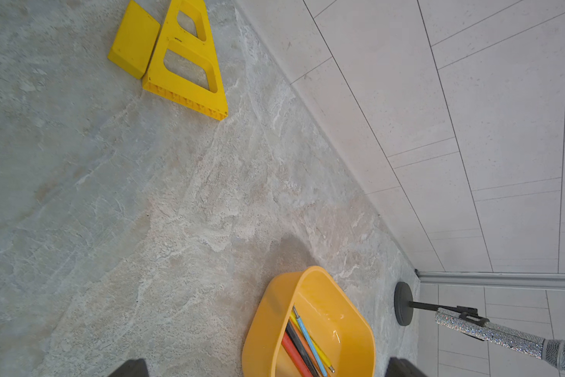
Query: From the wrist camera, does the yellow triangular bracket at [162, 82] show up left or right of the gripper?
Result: left
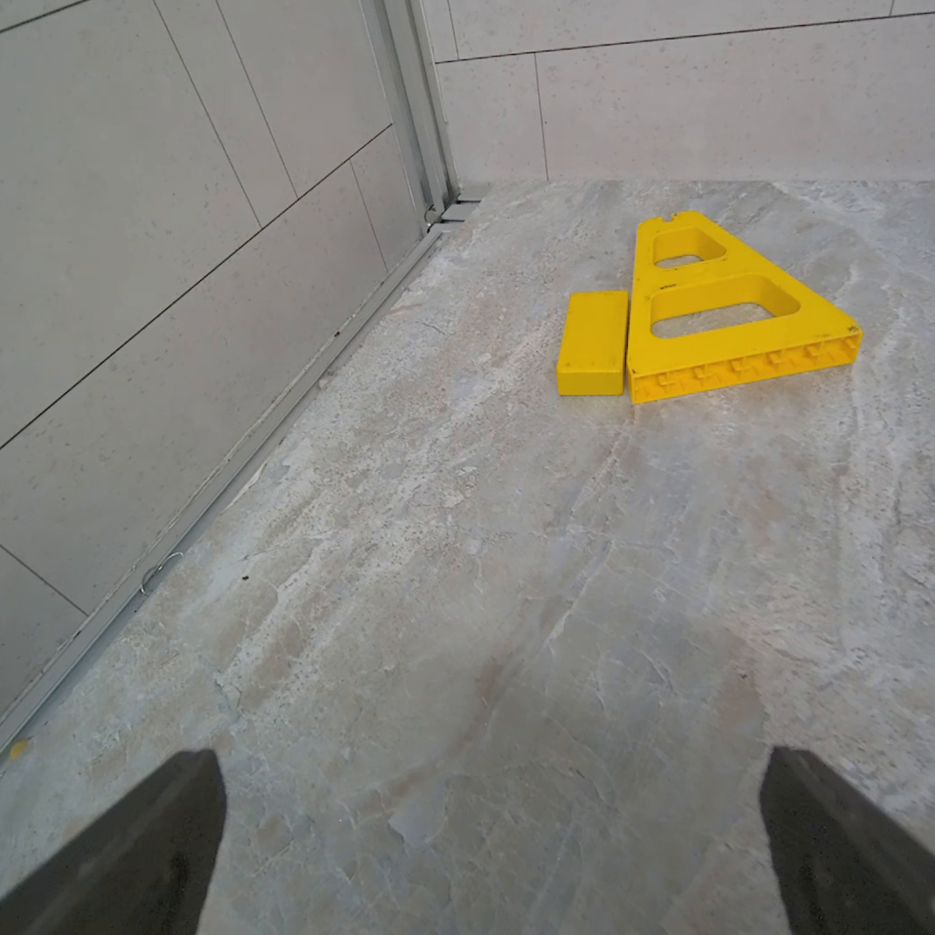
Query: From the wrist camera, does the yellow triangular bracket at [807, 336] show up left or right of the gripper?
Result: right
